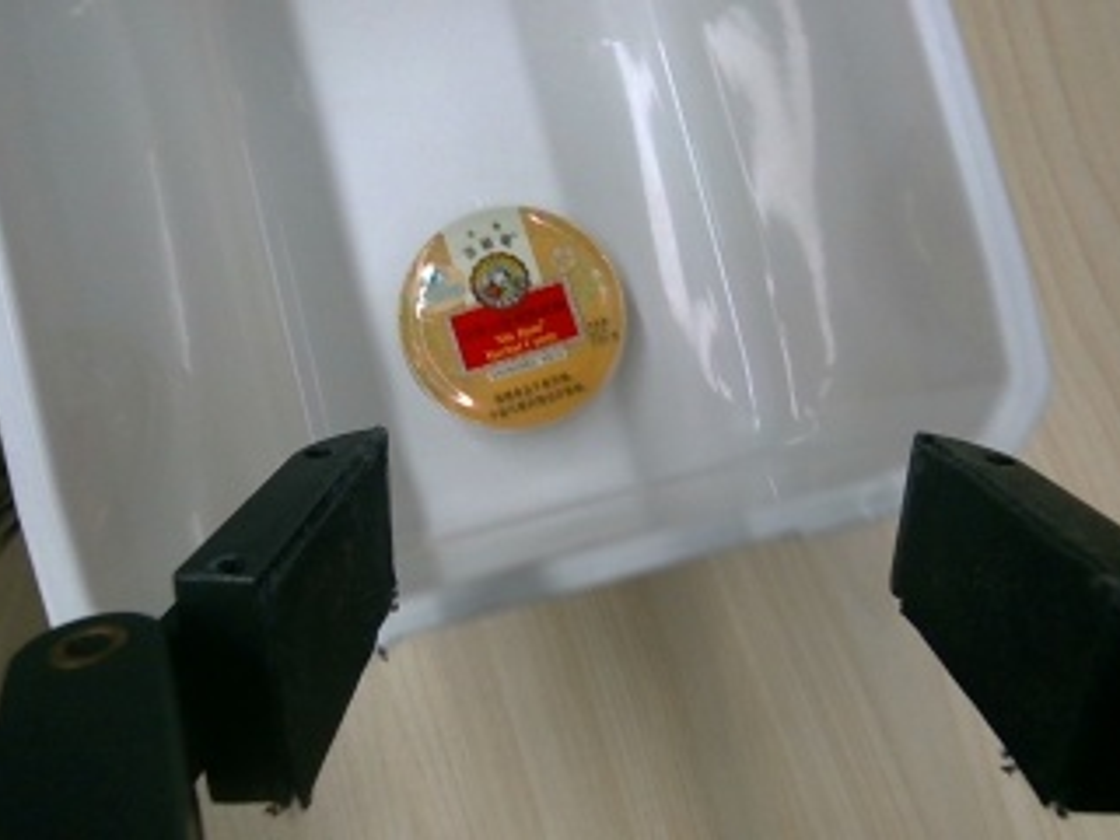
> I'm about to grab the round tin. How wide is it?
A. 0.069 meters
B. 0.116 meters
A
